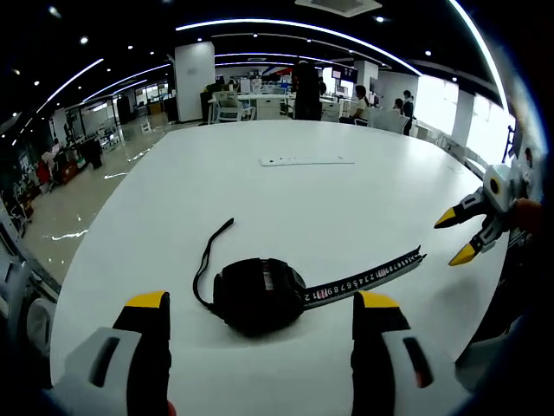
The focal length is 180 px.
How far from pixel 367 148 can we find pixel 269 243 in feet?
2.123

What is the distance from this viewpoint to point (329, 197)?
0.370 meters

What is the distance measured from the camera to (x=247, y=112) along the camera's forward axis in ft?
8.768

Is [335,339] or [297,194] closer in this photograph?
[335,339]

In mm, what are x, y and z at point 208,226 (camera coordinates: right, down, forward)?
(-104, 26, 297)

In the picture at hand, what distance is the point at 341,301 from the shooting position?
0.198m

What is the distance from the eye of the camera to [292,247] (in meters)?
0.267

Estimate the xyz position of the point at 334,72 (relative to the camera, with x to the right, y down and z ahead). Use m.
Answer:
(1.291, -2.762, 2.709)

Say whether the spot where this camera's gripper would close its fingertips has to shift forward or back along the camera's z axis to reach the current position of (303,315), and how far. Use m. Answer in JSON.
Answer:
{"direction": "forward", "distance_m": 0.071}

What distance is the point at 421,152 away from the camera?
807mm

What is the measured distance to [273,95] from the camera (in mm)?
2838

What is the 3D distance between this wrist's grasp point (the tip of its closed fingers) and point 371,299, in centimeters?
6.4

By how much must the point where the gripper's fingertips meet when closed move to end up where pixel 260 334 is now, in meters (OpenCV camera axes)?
(-0.014, 0.077, 0.052)

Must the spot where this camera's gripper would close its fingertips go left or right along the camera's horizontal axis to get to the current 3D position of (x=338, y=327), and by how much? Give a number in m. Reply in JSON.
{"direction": "right", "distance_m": 0.076}

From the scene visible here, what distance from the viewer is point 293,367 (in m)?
0.138

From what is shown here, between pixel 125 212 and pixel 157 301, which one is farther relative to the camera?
pixel 125 212

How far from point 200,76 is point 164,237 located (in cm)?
559.4

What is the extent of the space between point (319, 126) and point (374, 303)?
97.0cm

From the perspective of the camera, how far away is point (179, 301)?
191 mm

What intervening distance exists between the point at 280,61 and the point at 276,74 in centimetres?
77.7

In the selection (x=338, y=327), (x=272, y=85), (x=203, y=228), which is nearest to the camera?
(x=338, y=327)

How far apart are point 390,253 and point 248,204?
0.272 metres

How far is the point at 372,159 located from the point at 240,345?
0.659m

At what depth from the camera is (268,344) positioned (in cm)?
15.9

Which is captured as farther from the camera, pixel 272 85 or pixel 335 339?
pixel 272 85

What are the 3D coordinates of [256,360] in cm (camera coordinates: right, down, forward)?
(-1.4, 15.5, 14.4)

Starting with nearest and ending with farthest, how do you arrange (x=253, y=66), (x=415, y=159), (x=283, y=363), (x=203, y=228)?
(x=283, y=363) < (x=203, y=228) < (x=415, y=159) < (x=253, y=66)
